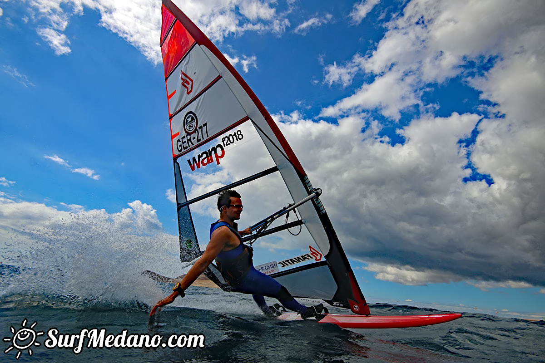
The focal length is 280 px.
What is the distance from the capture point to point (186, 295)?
6.13 metres

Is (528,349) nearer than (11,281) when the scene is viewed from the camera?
No

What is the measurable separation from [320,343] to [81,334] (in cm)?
187

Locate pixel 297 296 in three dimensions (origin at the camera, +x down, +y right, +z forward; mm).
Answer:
(1764, 379, 4215)

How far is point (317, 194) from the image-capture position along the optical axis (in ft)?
12.2

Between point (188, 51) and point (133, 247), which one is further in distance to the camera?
point (188, 51)

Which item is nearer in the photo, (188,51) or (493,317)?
(188,51)

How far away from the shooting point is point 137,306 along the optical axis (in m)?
3.04

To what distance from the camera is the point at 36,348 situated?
1.65m

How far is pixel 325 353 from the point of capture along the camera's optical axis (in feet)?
6.91

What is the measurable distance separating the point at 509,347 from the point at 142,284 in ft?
15.6

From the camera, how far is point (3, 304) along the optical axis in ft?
8.78

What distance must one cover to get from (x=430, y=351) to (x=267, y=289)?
179cm

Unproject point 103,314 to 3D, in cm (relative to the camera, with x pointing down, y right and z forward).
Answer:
(125, -159, 259)

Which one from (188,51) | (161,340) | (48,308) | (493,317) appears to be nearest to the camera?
(161,340)

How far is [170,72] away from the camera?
5602 mm

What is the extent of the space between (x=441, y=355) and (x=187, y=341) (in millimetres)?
2413

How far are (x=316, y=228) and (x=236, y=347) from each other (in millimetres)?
2166

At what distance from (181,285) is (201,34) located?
398 cm

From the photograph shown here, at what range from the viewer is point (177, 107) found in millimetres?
5324

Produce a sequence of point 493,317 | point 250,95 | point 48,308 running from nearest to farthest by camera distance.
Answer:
point 48,308
point 250,95
point 493,317

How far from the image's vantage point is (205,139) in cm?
459

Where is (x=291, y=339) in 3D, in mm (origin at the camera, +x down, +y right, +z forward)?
(1404, 167, 2441)
